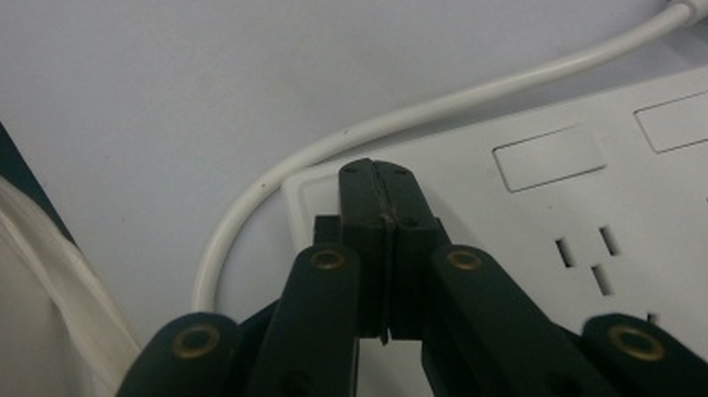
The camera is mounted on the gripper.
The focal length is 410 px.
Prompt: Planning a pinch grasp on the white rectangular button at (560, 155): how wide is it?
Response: 0.013 m

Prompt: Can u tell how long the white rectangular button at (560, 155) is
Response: 0.029 m

